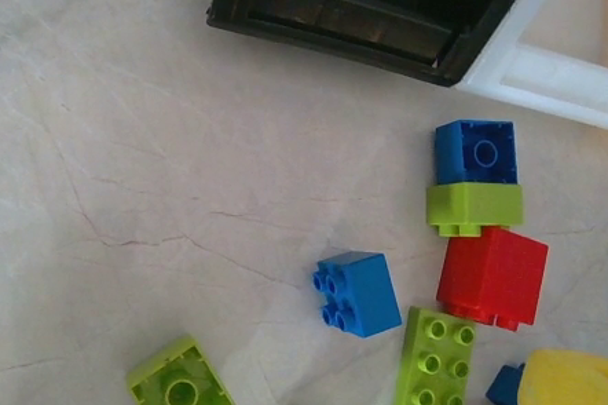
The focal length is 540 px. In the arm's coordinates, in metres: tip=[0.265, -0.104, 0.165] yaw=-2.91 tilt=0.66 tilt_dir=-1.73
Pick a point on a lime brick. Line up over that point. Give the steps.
Lime brick: pixel (438, 346)
Going straight down, the gripper lands at: (149, 307)
Offset right in the picture ≈ 0.135 m
Offset up in the picture ≈ -0.021 m
Picture right, in the arm's axes = (cos(yaw), sin(yaw)) = (cos(-2.91), sin(-2.91)) = (-0.973, -0.230)
Picture up, in the arm's axes = (-sin(yaw), cos(yaw)) = (0.230, -0.973)
Move = offset right × picture right + offset up × picture up = 0.135 × (-0.973, -0.230) + (-0.021) × (0.230, -0.973) = (-0.136, -0.011) m
New position = tip + move = (0.265, -0.104) + (-0.136, -0.011) = (0.129, -0.115) m
Length of the move = √((-0.136)² + (-0.011)²) = 0.136 m
Lined up before moving (within 0.02 m)? 0.136 ≥ 0.02, so no
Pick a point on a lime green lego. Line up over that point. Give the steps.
Lime green lego: pixel (180, 394)
Going straight down, the gripper lands at: (149, 307)
Offset right in the picture ≈ 0.011 m
Offset up in the picture ≈ -0.033 m
Picture right, in the arm's axes = (cos(yaw), sin(yaw)) = (cos(-2.91), sin(-2.91)) = (-0.973, -0.230)
Picture up, in the arm's axes = (-sin(yaw), cos(yaw)) = (0.230, -0.973)
Move = offset right × picture right + offset up × picture up = 0.011 × (-0.973, -0.230) + (-0.033) × (0.230, -0.973) = (-0.018, 0.030) m
New position = tip + move = (0.265, -0.104) + (-0.018, 0.030) = (0.247, -0.074) m
Length of the move = √((-0.018)² + 0.030²) = 0.035 m
Lined up before moving (within 0.02 m)? 0.035 ≥ 0.02, so no
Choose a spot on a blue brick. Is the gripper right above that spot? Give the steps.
Blue brick: pixel (352, 280)
Going straight down, the gripper lands at: (149, 307)
Offset right in the picture ≈ 0.080 m
Offset up in the picture ≈ 0.011 m
Picture right, in the arm's axes = (cos(yaw), sin(yaw)) = (cos(-2.91), sin(-2.91)) = (-0.973, -0.230)
Picture up, in the arm's axes = (-sin(yaw), cos(yaw)) = (0.230, -0.973)
Move = offset right × picture right + offset up × picture up = 0.080 × (-0.973, -0.230) + 0.011 × (0.230, -0.973) = (-0.075, -0.029) m
New position = tip + move = (0.265, -0.104) + (-0.075, -0.029) = (0.190, -0.133) m
Length of the move = √((-0.075)² + (-0.029)²) = 0.080 m
Lined up (within 0.02 m)? 0.080 ≥ 0.02, so no
